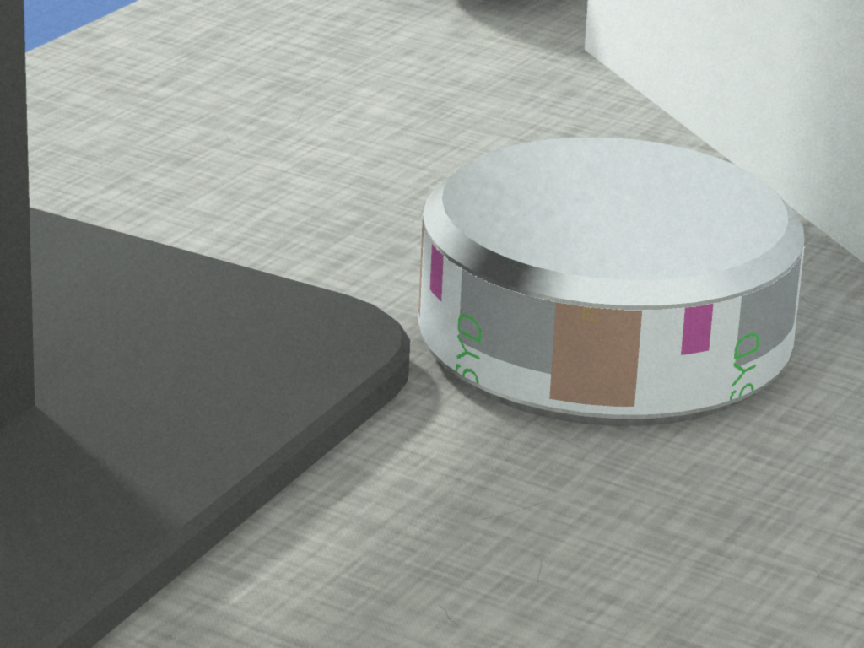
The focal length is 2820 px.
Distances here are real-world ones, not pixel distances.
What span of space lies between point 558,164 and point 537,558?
0.121 m

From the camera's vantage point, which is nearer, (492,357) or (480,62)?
(492,357)

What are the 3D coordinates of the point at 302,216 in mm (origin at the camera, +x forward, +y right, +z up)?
(699, -32, 27)

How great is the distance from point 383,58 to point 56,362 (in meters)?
0.221

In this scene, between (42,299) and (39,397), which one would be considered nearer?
(39,397)

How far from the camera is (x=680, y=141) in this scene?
75.1 centimetres

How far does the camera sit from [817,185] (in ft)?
2.303

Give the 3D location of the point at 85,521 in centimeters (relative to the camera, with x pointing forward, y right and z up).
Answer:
(54.4, -6.7, -3.8)

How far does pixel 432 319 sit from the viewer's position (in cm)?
62.2

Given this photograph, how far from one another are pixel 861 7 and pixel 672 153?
0.061 meters

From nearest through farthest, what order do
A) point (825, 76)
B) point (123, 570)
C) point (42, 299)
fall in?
point (123, 570) < point (42, 299) < point (825, 76)

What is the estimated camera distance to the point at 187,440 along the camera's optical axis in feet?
1.884

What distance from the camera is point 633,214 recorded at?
0.622 meters

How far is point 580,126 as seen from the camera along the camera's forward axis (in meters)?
0.757

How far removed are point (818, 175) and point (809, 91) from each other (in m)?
0.021

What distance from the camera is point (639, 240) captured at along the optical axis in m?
0.610

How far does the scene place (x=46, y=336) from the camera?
2.012 feet

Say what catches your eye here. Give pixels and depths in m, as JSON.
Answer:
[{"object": "can", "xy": [609, 280], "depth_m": 0.592}]
